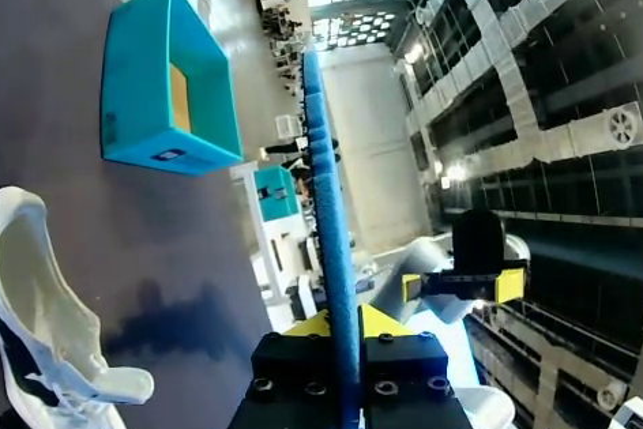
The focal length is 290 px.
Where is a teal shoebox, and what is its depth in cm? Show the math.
Pixel: (277, 191)
Edge pixels: (271, 168), (281, 219)
Apparent span = √((281 − 271)² + (219 − 168)²) = 52 px
Real span ≈ 28.2 cm
Distance = focal length × real span / apparent span = 290 × 28.2 / 52 = 157.3 cm
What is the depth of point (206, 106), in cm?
67.0
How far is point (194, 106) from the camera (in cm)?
66.7
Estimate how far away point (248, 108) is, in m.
4.92
